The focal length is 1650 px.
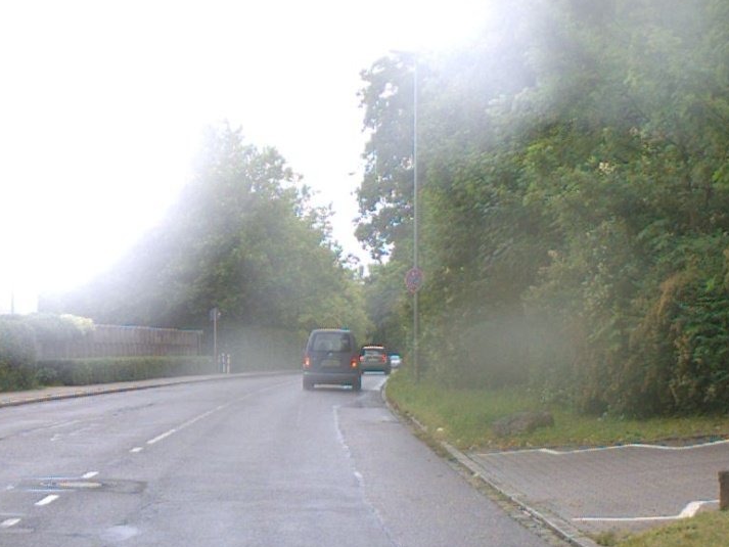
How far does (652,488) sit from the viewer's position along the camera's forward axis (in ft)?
53.6

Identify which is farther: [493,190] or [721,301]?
[493,190]

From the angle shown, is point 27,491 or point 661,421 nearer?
point 27,491

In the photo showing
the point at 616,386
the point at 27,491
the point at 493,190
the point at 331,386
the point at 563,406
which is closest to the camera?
the point at 27,491

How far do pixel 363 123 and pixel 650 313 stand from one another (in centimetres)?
4877

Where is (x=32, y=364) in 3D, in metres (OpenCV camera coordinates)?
(-10.06, 2.61, 49.63)

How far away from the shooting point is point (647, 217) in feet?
79.7

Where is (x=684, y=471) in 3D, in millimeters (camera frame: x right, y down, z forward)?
(3389, 2005, 17532)

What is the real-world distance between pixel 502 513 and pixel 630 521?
1.46 m

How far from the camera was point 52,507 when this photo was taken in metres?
14.5

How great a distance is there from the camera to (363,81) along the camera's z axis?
238ft

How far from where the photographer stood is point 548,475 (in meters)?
18.5

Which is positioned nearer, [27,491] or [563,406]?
[27,491]

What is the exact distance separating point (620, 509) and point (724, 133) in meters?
7.96

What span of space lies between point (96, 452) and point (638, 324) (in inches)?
304

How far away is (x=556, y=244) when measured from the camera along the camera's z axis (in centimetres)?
3192

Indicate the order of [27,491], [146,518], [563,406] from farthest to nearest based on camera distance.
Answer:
1. [563,406]
2. [27,491]
3. [146,518]

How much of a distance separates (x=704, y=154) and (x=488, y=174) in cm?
1184

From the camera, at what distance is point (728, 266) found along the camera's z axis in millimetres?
22092

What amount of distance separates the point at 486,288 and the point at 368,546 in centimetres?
2029

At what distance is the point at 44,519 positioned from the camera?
1354cm

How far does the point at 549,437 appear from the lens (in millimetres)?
22529

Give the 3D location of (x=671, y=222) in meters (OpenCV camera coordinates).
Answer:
(4.47, -0.70, 24.27)
